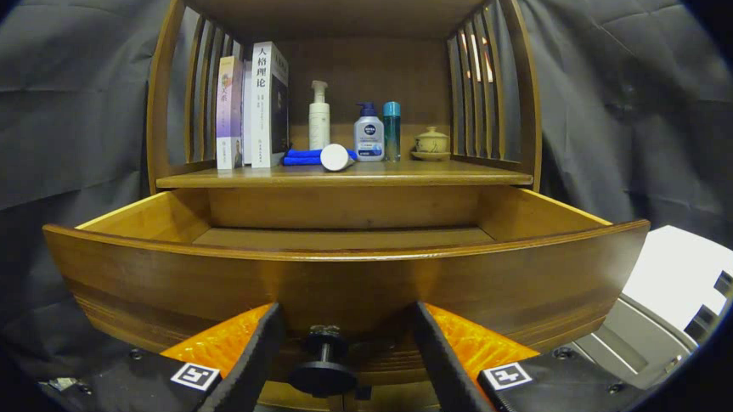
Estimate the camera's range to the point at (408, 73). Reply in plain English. That's 57.0 centimeters.
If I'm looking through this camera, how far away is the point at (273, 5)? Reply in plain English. About 37.7 centimeters from the camera.
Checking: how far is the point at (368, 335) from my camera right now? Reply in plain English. Close to 14.2 centimeters.
